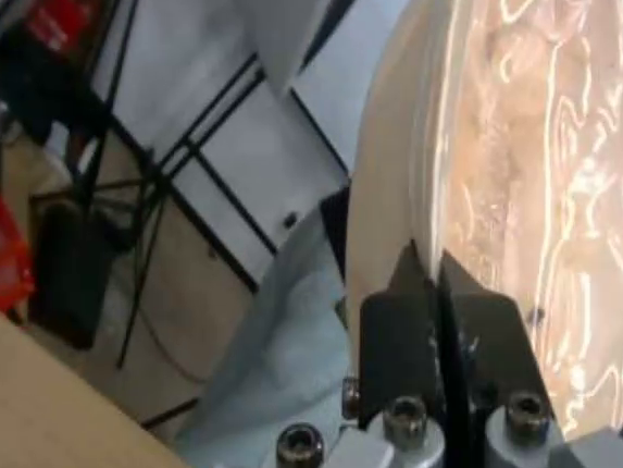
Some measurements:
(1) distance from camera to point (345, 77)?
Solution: 104 in
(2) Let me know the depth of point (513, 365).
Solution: 4 in
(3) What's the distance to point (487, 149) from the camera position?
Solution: 7 in
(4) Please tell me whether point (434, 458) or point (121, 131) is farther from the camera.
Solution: Point (121, 131)
